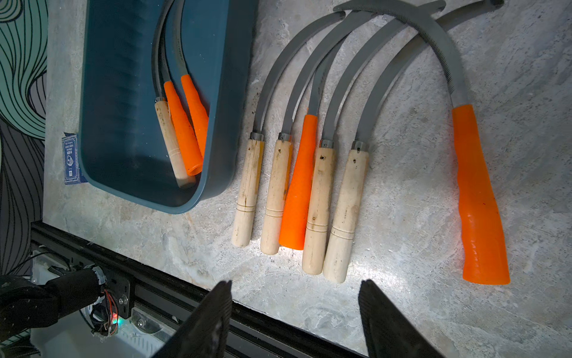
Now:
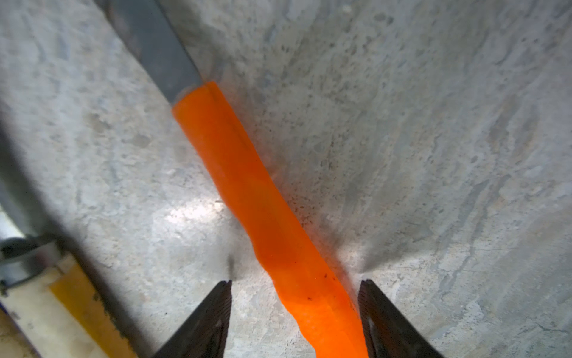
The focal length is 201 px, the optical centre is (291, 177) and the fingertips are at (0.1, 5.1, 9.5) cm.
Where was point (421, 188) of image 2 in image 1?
[561, 177]
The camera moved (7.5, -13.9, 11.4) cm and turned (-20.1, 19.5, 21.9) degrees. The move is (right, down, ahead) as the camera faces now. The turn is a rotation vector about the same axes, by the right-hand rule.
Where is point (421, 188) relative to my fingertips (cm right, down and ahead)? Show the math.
Match in image 1: (561, 177)
Lens distortion: small
Without the rotation = (561, 177) rotated by (20.1, -19.5, -21.9) degrees = (420, 42)
Parallax in y = 42 - 188 = -146 px
Pixels from centre = 42 - 177 = -135 px
Depth = (focal length · move down - pixels from centre · move ahead) / parallax = (201 · (-13.9) - (-135) · 11.4) / (-146) = (-2793.9 - (-1539)) / (-146) = -1254.9 / (-146) = 8.6 cm
Right of the camera = (x - centre x) · depth / focal length = (421 - 291) · 8.6 / 201 = 5.6 cm
Down from the camera = (y - centre y) · depth / focal length = (188 - 177) · 8.6 / 201 = 0.5 cm
Offset = (right, down, depth) - fingertips = (5.6, 0.5, 8.6) - (0.1, 5.1, 9.5) = (5.5, -4.6, -0.9) cm
Between the fingers? no
